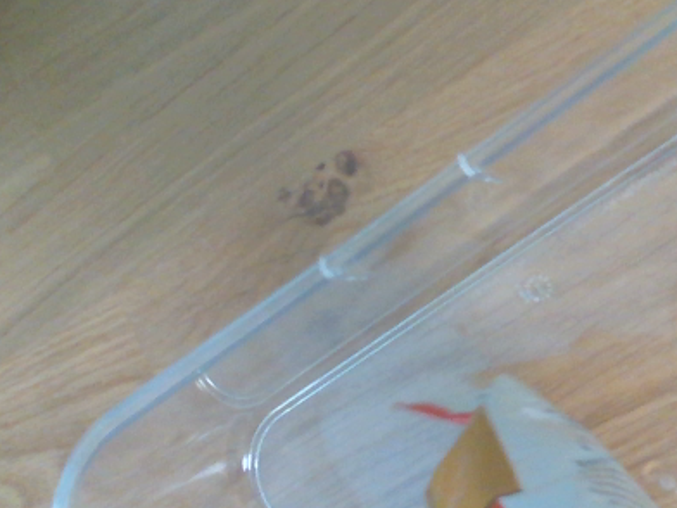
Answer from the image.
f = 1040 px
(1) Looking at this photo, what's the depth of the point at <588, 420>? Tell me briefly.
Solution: The depth of the point at <588, 420> is 289 mm.
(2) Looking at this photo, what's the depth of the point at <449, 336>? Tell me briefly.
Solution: The depth of the point at <449, 336> is 303 mm.
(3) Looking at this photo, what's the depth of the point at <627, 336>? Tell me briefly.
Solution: The depth of the point at <627, 336> is 283 mm.
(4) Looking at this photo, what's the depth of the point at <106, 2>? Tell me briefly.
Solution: The depth of the point at <106, 2> is 342 mm.
